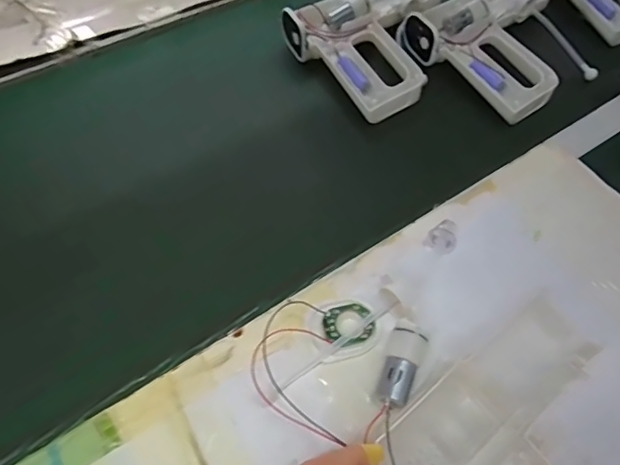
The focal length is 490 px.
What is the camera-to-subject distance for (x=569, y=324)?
0.38 meters

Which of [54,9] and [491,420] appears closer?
[491,420]

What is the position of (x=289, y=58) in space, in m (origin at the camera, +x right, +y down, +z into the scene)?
(-0.023, -0.210, 0.595)

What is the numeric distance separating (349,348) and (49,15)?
603 millimetres

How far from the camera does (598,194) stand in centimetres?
45.9

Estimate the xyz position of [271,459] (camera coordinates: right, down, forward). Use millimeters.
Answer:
(-25, 156, 336)

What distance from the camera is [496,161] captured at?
533mm

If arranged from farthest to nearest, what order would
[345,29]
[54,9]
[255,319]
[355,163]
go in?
[54,9] → [345,29] → [355,163] → [255,319]

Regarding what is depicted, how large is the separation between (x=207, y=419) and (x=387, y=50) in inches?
17.66

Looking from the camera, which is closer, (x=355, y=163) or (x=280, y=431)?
(x=280, y=431)

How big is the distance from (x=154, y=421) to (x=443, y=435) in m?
0.21

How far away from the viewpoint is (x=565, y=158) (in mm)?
479

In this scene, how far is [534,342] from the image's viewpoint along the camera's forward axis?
1.234ft

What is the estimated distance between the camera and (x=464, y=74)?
564mm

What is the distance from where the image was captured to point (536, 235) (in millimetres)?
436

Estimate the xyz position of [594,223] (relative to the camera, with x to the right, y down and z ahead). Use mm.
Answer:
(268, -8, 442)

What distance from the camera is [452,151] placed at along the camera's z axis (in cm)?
55.0

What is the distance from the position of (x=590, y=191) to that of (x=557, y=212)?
0.05 metres

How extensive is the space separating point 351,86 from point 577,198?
10.29 inches

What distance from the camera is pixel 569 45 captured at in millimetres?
587

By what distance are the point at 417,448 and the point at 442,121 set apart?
1.186 ft

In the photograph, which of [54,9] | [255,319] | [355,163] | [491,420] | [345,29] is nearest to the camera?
[491,420]

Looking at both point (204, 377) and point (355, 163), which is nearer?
point (204, 377)
